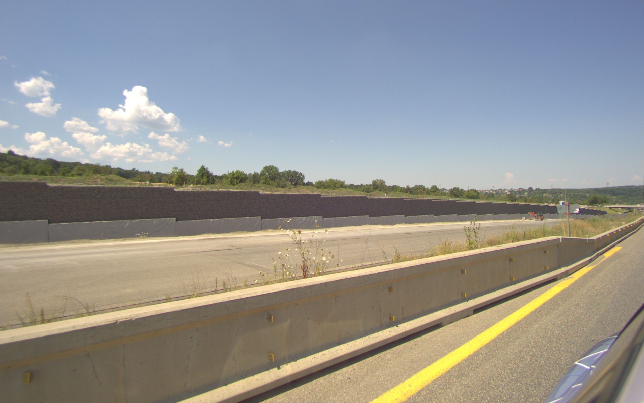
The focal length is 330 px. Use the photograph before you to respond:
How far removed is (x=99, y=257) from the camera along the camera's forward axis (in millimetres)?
18451

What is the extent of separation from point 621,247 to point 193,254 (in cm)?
1940

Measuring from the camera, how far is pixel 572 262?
23.6 ft

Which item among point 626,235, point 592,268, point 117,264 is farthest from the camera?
point 117,264

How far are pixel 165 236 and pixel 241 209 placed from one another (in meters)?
8.86

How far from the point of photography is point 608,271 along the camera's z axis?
7125 mm

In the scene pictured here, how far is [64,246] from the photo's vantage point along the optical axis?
24231 millimetres

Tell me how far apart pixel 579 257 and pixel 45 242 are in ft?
112

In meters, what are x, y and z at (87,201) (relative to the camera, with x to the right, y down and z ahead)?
(-20.05, 0.32, 29.02)

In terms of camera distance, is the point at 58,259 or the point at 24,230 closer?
the point at 58,259

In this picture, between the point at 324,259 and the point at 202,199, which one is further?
the point at 202,199

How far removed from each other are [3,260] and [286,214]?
28278 millimetres

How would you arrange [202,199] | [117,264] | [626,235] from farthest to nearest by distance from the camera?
[202,199]
[117,264]
[626,235]

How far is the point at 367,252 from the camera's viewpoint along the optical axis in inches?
818

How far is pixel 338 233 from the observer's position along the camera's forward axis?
3564 centimetres

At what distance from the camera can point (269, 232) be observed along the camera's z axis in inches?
1441

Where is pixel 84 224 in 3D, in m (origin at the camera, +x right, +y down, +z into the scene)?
(-20.06, 2.21, 28.63)

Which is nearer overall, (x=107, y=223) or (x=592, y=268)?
(x=592, y=268)

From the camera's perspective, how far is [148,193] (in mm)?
32200

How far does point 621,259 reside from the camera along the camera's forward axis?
8.52 meters

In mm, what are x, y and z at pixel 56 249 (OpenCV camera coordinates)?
(-17624, 3337, 22484)

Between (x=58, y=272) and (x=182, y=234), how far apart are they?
65.3 feet

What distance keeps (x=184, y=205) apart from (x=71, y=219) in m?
9.46
